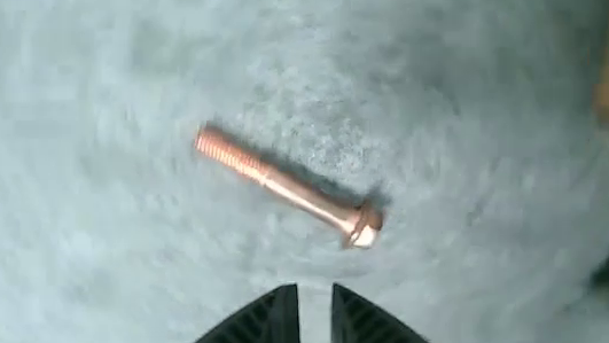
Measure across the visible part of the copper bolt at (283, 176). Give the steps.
Actual size ≈ 7.6 cm
Edges: (207, 126), (375, 237)
Size in pixels = √((375 - 207)² + (237 - 126)²) = 201 px
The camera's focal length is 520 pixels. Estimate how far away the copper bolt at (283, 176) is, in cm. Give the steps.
Distance = focal length × actual size / size in pixels = 520 × 7.6 / 201 = 19.7 cm
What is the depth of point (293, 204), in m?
0.201
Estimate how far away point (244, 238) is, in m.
0.205
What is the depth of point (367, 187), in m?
0.199
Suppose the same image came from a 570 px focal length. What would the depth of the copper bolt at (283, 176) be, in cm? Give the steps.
Distance = focal length × actual size / size in pixels = 570 × 7.6 / 201 = 21.6 cm
